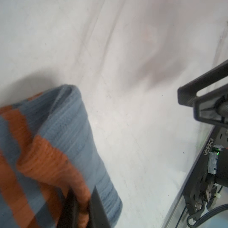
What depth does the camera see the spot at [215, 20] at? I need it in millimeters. The spot at [215, 20] sits about 313 mm away.
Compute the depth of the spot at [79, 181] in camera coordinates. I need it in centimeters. The camera is 7.5 cm from the spot at [79, 181].
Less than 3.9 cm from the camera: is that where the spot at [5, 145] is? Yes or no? no
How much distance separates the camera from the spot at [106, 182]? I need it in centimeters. I'd say 12.5 cm.
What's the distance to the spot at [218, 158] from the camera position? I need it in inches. Roughly 11.4 in.
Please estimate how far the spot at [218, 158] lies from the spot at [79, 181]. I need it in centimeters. Estimated: 29.0 cm.
